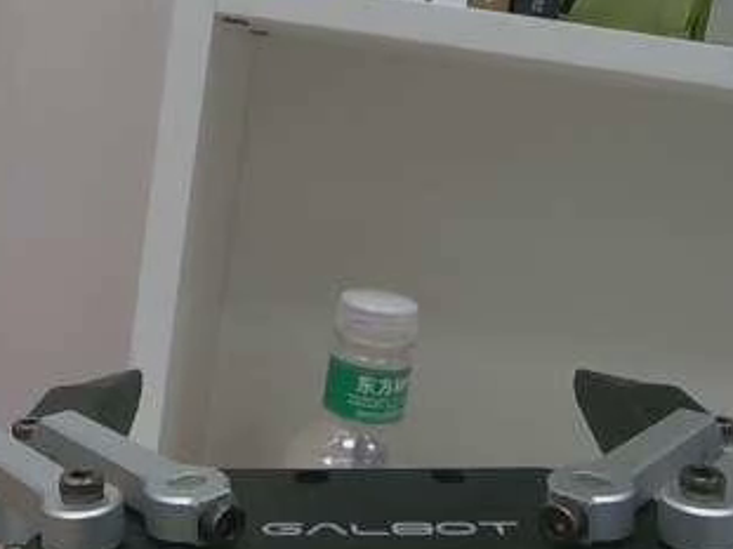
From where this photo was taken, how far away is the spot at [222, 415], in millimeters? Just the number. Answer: 601
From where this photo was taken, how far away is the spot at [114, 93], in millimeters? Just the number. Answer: 554
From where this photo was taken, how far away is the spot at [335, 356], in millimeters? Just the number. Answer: 399
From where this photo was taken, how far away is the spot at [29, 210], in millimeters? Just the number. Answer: 570
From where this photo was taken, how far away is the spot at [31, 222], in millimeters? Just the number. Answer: 572
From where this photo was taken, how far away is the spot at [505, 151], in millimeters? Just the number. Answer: 570
